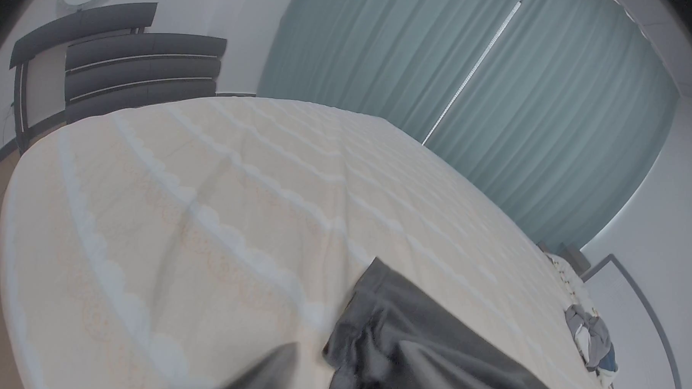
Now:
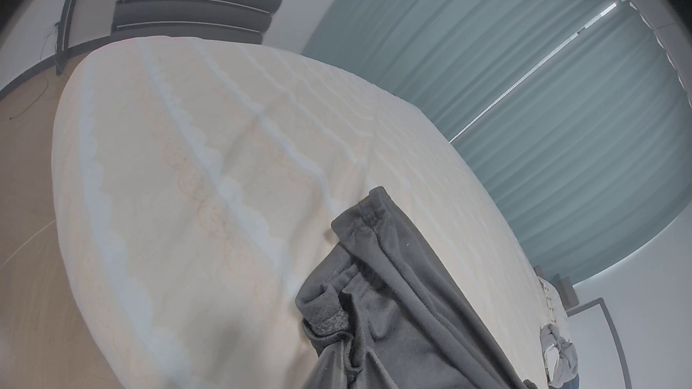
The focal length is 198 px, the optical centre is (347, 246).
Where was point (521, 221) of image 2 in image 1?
[514, 202]
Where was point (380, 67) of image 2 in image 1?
[338, 86]
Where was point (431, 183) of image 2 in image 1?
[422, 208]
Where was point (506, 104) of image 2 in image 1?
[470, 91]
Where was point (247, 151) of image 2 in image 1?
[181, 276]
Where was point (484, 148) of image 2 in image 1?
[459, 140]
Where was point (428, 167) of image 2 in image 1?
[413, 187]
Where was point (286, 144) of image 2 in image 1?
[232, 240]
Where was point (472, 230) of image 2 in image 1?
[478, 245]
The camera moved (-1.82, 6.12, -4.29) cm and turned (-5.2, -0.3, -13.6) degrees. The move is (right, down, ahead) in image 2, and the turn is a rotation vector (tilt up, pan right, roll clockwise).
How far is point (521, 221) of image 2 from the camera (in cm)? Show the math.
Match in image 1: (514, 202)
Lens distortion: too large to triangulate
Estimated depth ≈ 127.6 cm
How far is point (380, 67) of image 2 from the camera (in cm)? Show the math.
Match in image 1: (338, 86)
Lens distortion: too large to triangulate
Estimated depth ≈ 126.8 cm
